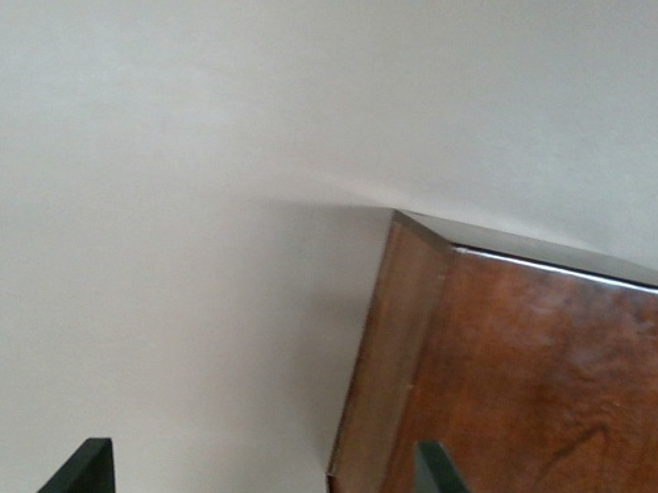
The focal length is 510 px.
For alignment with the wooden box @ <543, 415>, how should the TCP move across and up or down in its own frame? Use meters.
0.203 m to the right and 0.068 m down

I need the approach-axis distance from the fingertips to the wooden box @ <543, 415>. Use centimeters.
22.6 cm

